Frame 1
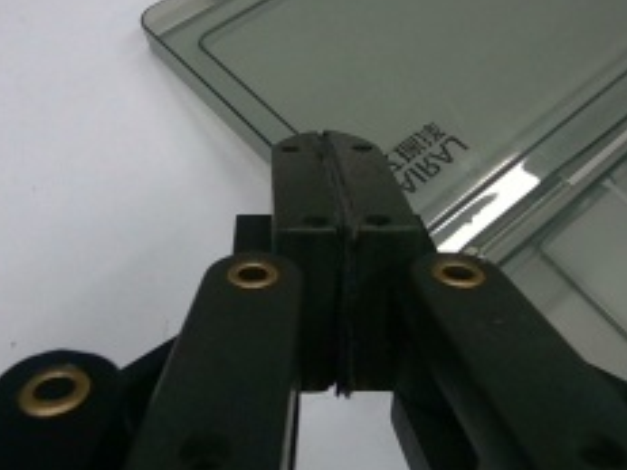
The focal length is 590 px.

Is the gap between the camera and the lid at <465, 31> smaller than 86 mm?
no
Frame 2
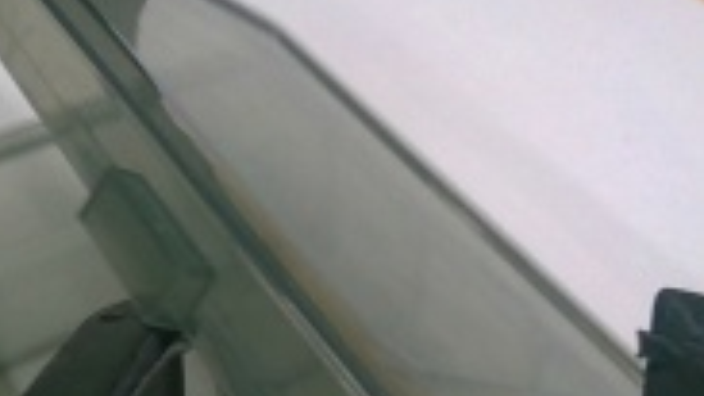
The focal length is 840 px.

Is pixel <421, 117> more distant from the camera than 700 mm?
no
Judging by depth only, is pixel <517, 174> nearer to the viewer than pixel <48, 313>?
no
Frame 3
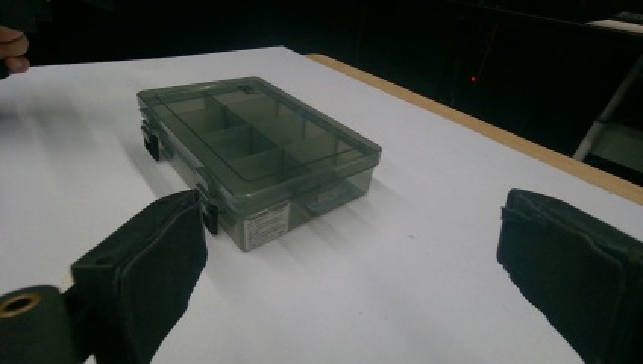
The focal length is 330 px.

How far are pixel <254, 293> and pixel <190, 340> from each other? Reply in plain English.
Roughly 42 mm.
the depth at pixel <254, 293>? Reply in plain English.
It's roughly 200 mm from the lens.
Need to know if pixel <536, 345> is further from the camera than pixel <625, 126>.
no
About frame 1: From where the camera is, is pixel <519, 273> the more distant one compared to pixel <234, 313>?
yes
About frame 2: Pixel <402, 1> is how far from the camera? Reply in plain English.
Pixel <402, 1> sits about 388 mm away.
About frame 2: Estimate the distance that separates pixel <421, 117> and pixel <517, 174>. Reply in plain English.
It's about 46 mm.
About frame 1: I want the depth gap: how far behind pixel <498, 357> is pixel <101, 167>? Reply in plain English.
118 mm.
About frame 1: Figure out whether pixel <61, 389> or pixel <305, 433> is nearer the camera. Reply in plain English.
It looks like pixel <61, 389> is nearer.
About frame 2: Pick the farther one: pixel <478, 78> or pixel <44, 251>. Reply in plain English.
Pixel <478, 78> is further.
